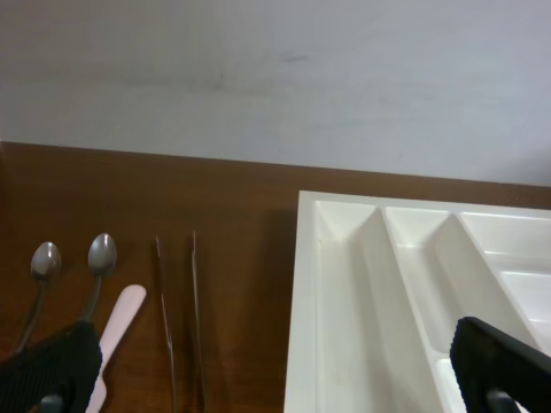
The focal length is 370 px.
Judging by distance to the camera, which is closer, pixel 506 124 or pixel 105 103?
pixel 506 124

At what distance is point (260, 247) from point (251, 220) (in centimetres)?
5.7

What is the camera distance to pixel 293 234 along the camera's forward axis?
1.448 ft

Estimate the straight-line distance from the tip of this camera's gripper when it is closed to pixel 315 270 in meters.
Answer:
0.21

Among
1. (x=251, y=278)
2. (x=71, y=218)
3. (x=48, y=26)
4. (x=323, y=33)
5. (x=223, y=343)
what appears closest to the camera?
(x=223, y=343)

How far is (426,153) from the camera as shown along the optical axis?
23.29 inches

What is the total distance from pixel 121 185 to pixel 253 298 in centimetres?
29.6

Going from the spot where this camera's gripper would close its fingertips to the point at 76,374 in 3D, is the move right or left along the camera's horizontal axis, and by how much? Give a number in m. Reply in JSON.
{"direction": "left", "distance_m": 0.046}

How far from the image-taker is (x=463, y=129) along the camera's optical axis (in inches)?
22.32

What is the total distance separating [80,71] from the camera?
1.916ft

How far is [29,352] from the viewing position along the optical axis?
74mm

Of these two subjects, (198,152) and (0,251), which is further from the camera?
(198,152)

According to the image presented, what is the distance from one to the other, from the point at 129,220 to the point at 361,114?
367 mm

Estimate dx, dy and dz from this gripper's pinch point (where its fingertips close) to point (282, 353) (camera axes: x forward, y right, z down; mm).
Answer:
(200, 6, 83)

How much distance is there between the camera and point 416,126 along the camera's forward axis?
0.57 m

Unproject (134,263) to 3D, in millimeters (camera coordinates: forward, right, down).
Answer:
(384, -145, 58)

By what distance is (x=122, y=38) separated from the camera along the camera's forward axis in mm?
554

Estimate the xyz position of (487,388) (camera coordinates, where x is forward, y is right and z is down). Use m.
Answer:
(0.082, 0.047, 0.041)

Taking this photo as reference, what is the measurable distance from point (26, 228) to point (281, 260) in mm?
297

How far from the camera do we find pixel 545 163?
579mm

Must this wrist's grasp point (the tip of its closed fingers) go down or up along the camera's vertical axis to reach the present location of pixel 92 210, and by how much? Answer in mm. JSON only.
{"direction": "up", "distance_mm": 29}

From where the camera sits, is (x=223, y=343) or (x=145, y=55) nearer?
(x=223, y=343)

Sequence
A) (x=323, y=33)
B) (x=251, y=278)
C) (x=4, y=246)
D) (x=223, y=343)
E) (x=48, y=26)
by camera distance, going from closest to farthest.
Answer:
(x=223, y=343) < (x=251, y=278) < (x=4, y=246) < (x=323, y=33) < (x=48, y=26)

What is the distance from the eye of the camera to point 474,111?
1.814 ft

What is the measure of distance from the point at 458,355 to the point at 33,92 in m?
0.71

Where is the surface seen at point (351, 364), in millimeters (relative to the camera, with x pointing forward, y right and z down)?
(290, 60, 124)

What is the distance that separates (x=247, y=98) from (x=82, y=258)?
0.33 metres
